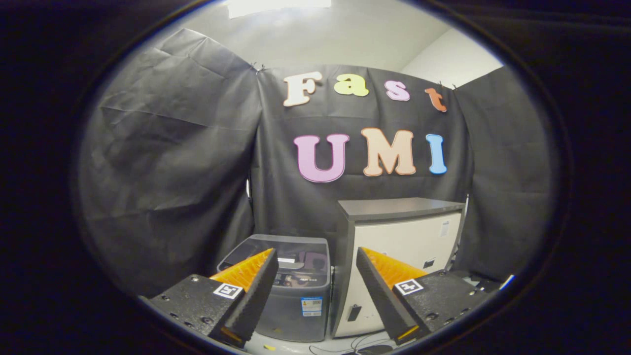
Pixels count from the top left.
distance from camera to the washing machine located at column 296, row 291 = 33.6 cm
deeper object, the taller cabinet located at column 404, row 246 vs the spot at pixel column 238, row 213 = The spot at pixel column 238, row 213
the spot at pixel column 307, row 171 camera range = 88.5 cm
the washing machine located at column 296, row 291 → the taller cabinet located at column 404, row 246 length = 31.0 cm
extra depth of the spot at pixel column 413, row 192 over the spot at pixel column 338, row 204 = 25.6 cm
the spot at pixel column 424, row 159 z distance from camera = 80.5 cm
